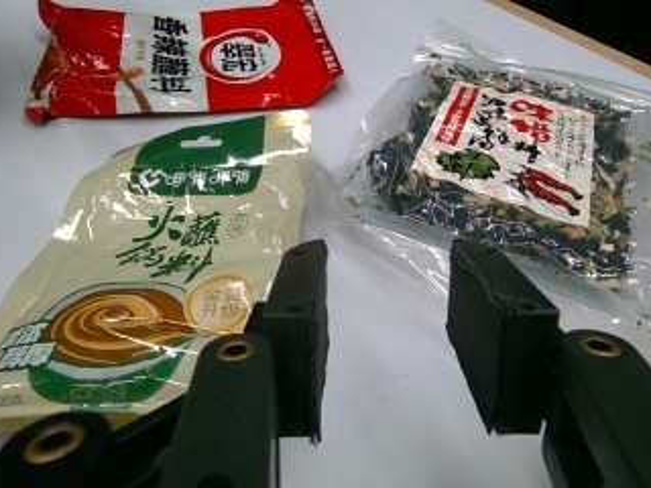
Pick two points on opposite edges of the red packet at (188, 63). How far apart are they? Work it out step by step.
Actual span ≈ 20.4 cm
Opposite edges: (41, 63), (338, 63)
Span in the image = 338 - 41 = 297 px
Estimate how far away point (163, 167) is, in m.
0.242
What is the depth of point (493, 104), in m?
0.303
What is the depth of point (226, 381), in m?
0.062
